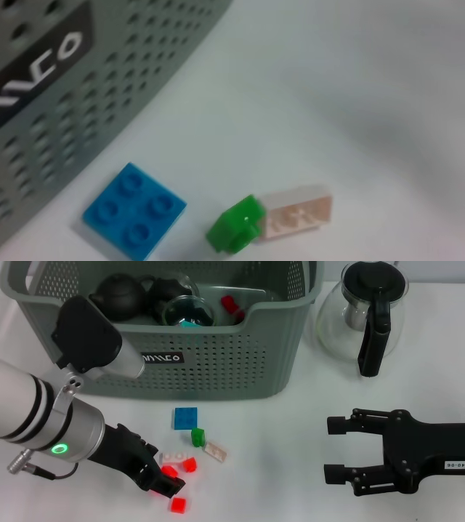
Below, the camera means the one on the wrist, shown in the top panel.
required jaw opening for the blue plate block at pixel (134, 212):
31 mm
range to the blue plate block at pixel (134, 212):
217 mm
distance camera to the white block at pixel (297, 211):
227 mm
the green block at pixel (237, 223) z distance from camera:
199 mm
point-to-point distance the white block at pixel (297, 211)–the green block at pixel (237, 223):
40 mm
